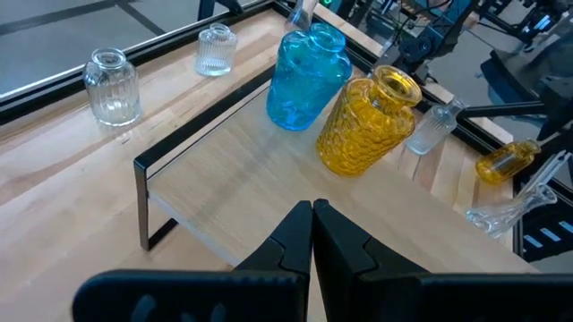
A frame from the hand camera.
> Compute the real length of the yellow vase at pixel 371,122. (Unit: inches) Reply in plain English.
Approximately 4.3 in.
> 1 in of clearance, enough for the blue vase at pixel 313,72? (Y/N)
N.
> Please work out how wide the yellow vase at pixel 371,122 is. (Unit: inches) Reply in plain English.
Something like 2.7 in.
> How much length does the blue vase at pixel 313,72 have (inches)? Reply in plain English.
Around 4.0 in, longest side.
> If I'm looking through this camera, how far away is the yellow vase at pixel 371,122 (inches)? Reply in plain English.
Estimated at 9.6 in.
